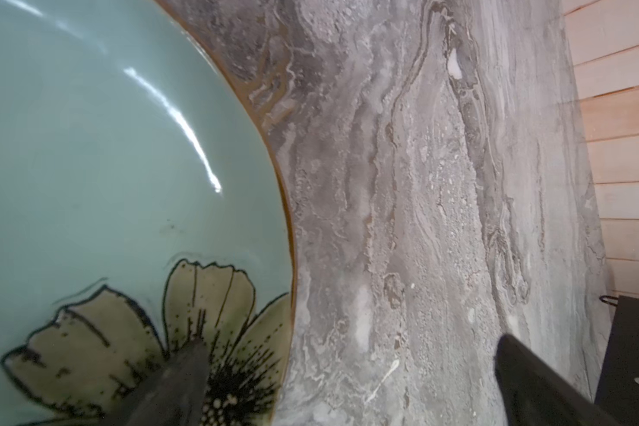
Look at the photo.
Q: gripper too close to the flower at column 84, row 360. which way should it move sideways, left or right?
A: right
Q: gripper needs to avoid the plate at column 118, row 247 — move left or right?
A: right
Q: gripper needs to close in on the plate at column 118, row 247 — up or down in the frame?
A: up
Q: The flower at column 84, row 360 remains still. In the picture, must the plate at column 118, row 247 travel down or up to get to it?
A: down
